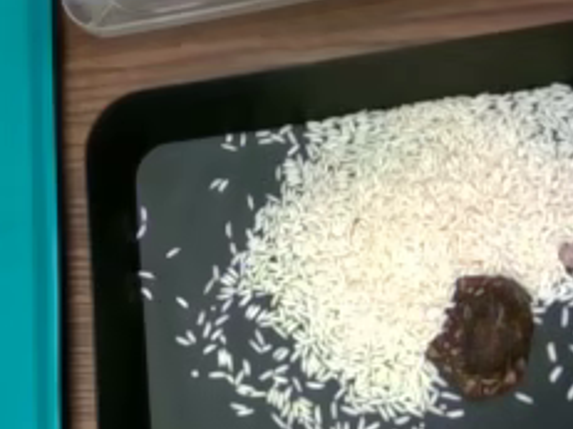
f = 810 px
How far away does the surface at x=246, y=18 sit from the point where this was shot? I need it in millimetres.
Approximately 361 millimetres.
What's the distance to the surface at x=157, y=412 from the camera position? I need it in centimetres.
Approximately 32 centimetres.
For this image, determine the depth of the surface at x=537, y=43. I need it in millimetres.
Approximately 319 millimetres.
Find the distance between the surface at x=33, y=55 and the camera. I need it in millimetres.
Approximately 361 millimetres.
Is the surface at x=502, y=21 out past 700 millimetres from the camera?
No.
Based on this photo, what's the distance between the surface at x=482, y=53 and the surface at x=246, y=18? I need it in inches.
Approximately 4 inches.
